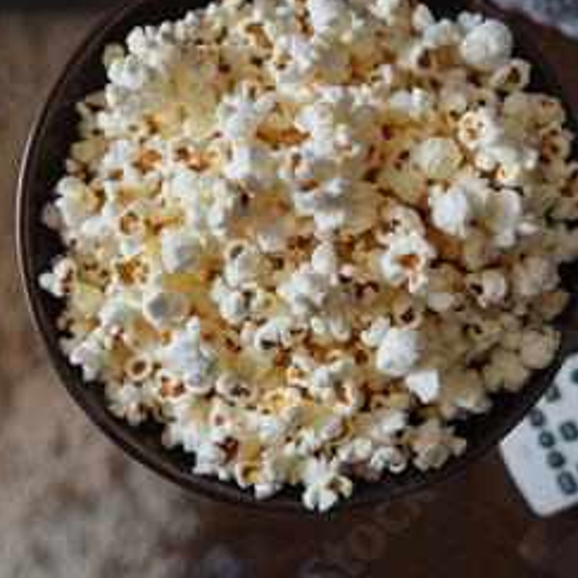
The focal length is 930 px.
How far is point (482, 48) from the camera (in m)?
0.529
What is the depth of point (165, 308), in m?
0.498
